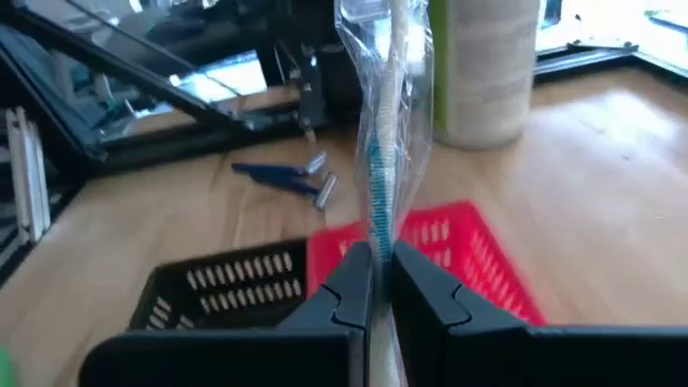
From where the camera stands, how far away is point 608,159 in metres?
0.324

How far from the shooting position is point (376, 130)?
0.099m

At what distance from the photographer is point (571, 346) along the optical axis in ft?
0.112

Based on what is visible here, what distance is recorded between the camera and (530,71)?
33.1cm

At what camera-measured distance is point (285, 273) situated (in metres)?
0.245

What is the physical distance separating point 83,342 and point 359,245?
285 millimetres

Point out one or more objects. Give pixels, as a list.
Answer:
- clear wrapper (382, 129)

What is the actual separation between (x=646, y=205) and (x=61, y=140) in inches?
24.02

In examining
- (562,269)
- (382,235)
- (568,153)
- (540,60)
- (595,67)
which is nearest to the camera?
(382,235)

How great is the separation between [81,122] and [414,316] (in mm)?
533

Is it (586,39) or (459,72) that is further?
(586,39)

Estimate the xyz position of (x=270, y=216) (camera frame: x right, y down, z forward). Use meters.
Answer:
(-0.079, 0.023, 0.342)

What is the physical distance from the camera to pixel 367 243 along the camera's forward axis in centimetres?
10.1

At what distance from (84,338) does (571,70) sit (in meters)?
0.589

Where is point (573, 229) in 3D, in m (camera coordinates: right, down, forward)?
(0.175, 0.028, 0.271)

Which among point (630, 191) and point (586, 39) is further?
point (586, 39)

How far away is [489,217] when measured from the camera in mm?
296

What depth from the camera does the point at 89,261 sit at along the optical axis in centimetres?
33.4
